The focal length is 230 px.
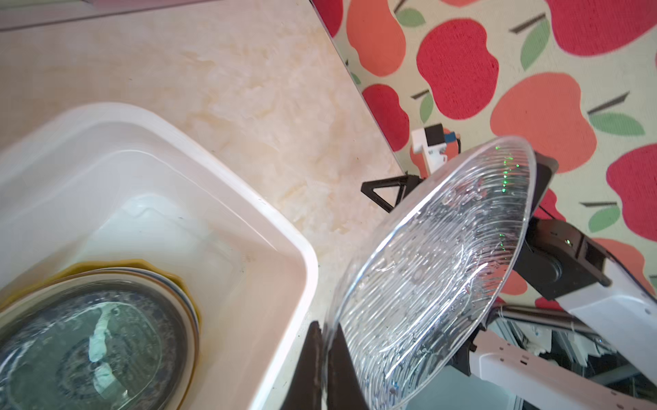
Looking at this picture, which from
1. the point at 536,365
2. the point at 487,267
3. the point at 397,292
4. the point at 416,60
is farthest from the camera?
the point at 416,60

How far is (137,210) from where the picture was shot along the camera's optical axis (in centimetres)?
30.3

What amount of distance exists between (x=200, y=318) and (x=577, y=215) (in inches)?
28.12

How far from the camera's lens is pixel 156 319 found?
25.0 cm

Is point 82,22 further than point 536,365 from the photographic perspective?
No

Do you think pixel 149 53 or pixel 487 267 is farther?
pixel 149 53

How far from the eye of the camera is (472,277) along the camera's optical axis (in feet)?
0.536

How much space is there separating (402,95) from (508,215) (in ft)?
1.660

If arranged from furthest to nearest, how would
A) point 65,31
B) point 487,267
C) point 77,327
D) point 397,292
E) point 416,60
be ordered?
point 416,60 > point 65,31 > point 77,327 > point 487,267 > point 397,292

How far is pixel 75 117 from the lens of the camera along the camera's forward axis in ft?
0.513

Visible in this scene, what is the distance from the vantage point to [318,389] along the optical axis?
0.065 m

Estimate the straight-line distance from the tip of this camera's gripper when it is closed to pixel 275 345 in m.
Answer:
0.144

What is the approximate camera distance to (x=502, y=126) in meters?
0.473

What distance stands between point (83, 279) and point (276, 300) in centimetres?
18.7

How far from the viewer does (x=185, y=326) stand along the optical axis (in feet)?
0.876

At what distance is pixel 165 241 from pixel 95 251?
69 millimetres

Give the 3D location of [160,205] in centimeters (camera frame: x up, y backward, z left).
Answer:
(-0.6, -31.7, 22.5)

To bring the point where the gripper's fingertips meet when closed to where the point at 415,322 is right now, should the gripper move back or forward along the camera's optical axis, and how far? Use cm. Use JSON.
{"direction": "forward", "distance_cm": 5.4}

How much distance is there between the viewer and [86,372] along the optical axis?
22.2cm

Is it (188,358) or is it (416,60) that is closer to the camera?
(188,358)

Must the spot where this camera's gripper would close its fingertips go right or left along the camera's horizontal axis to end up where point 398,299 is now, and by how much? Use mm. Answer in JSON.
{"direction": "right", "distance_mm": 42}

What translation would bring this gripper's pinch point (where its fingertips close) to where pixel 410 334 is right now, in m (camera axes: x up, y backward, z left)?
(-0.031, -0.055, -0.056)

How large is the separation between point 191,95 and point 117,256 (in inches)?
9.42

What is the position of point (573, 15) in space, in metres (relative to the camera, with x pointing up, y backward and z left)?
(0.261, -0.345, -0.375)

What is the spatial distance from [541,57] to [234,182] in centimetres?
52.7

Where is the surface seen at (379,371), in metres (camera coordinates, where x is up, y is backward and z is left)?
(-0.098, -0.141, -0.034)

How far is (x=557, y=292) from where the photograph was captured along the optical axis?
0.244 metres
